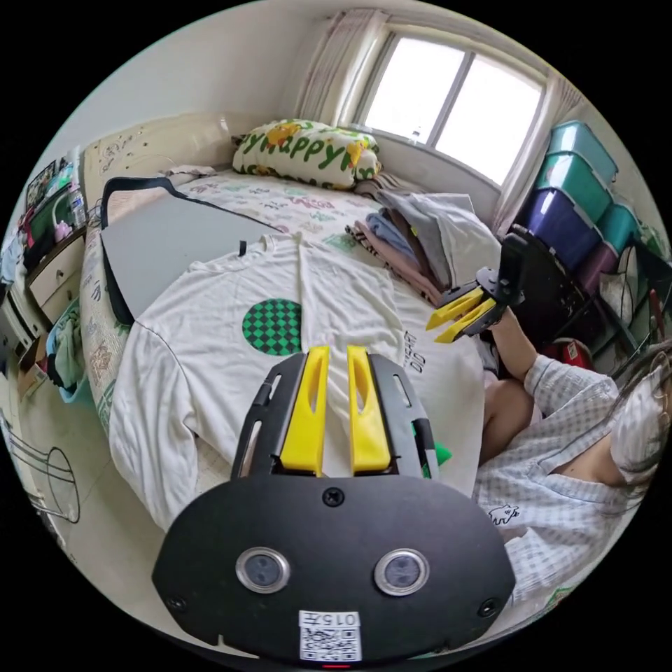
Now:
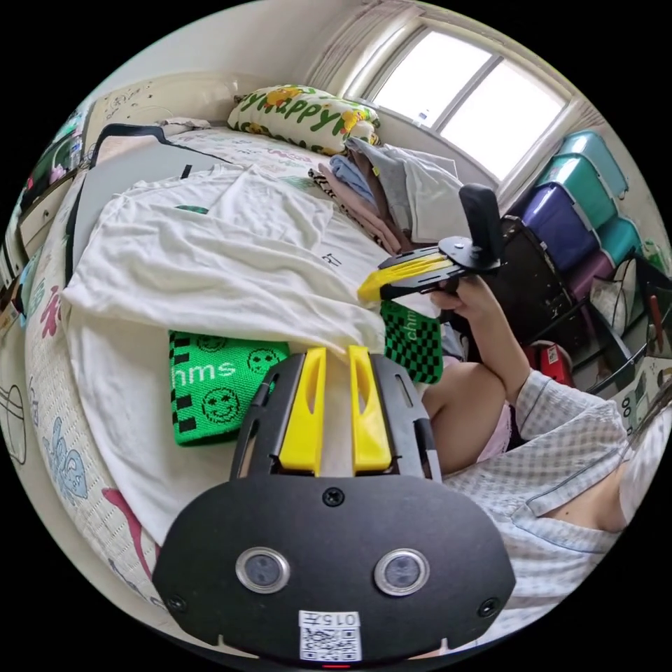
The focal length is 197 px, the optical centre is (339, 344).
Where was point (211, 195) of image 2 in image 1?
[287, 282]
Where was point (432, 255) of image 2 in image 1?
moved
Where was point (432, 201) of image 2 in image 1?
[465, 255]
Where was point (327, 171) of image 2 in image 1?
[365, 228]
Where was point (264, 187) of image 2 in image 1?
[328, 265]
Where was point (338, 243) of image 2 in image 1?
[408, 317]
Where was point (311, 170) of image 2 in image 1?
[347, 226]
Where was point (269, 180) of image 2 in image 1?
[326, 253]
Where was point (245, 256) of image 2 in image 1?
hidden
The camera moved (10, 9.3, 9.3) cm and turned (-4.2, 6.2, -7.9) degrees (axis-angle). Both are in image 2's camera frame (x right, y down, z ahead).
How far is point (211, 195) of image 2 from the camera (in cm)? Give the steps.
In image 1: (287, 282)
Lens distortion: too large to triangulate
Depth: about 22.8 cm
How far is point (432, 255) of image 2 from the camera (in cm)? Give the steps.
In image 1: it moved, so can't triangulate
Depth: about 19.4 cm
